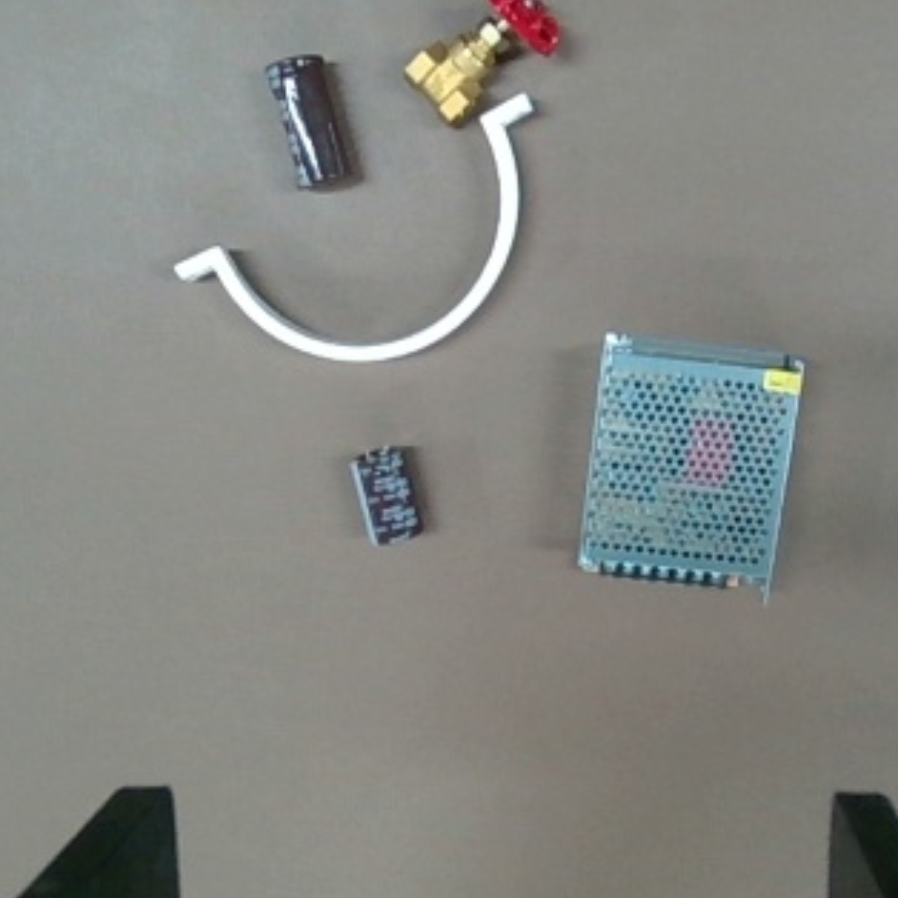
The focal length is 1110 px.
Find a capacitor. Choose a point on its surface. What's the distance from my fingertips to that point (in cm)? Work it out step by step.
Where the fingertips would meet: at (503, 851), depth ~ 16.4 cm
Capacitor: at (310, 118), depth ~ 54.3 cm
Forward = object depth - fingertip depth = 54.3 - 16.4 = 37.9 cm
Right of the fingertips ~ -11.8 cm
Down from the fingertips ~ -21.6 cm
Total distance = sqrt(forward**2 + right**2 + down**2) = sqrt(37.9**2 + (-11.8)**2 + (-21.6)**2) = 45.2 cm
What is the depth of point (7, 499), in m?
0.605
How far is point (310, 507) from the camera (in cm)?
60.8
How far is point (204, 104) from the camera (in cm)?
56.6
